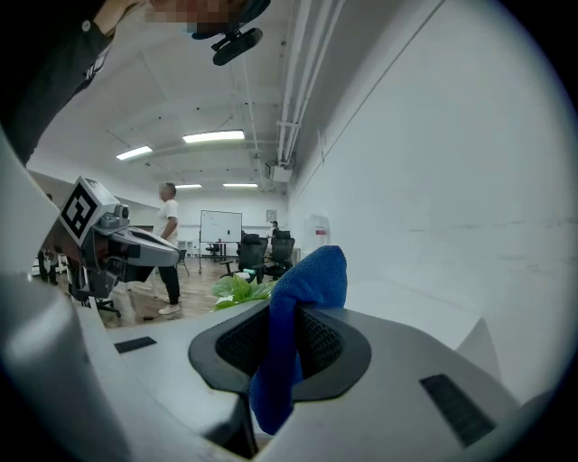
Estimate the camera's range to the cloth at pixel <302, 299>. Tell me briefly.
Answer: It's about 9 cm away.
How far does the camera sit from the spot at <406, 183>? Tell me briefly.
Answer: The depth is 59 cm.
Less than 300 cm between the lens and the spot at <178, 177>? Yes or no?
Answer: No
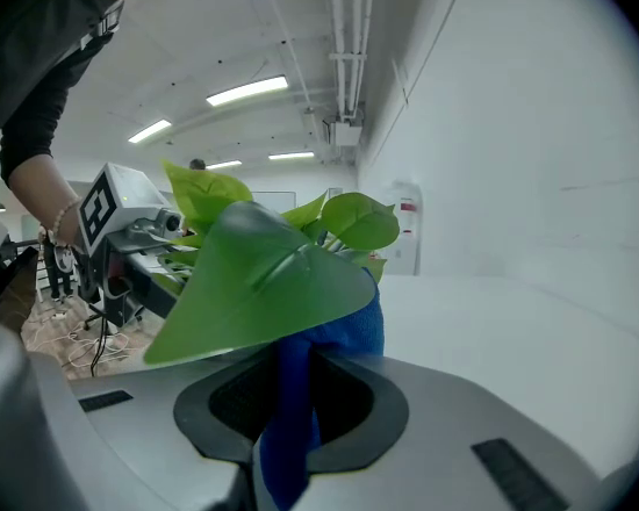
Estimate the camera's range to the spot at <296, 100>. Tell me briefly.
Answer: It's about 268 cm away.
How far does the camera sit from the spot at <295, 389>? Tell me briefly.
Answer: The depth is 8 cm.
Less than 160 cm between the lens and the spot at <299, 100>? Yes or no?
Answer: No
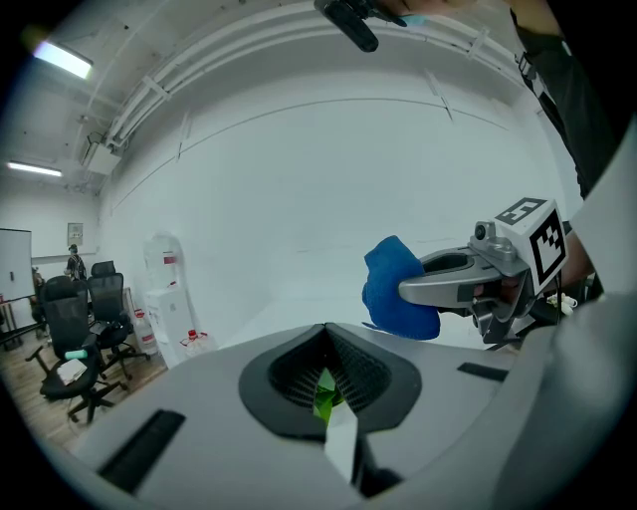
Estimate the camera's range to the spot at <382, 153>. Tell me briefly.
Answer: It's about 81 cm away.
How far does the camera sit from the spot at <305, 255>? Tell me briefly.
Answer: The depth is 93 cm.
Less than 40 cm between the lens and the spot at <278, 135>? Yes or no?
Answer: No
